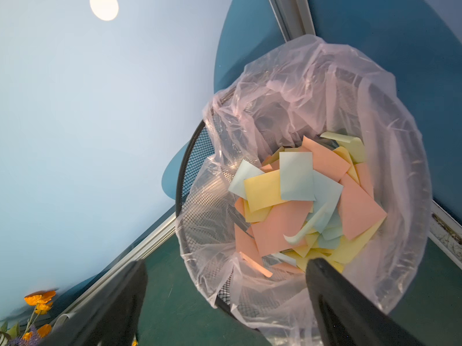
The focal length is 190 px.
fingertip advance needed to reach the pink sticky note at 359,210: 12.6 cm
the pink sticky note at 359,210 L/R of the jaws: right
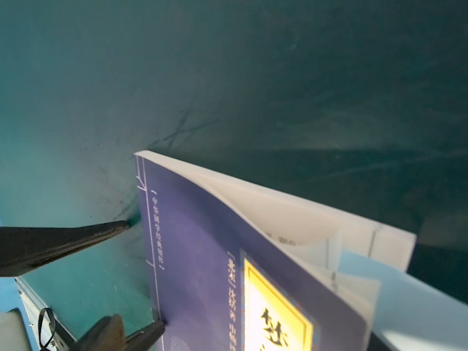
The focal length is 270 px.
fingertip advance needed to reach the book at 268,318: 1.1 cm
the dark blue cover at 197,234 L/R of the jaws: left
